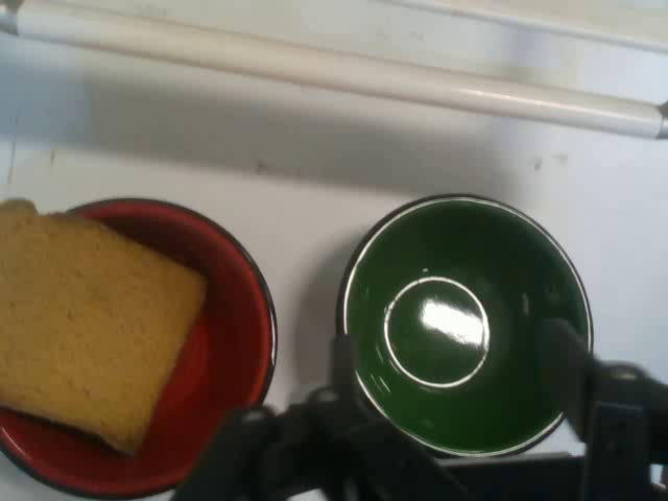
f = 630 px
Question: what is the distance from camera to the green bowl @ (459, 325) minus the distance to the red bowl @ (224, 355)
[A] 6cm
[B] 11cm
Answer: [A]

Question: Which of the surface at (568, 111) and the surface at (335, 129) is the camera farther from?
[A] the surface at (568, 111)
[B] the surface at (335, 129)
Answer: [B]

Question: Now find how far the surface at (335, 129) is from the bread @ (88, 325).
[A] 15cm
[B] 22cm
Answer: [B]

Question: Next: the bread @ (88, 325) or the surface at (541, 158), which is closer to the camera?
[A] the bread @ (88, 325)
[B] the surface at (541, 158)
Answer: [A]

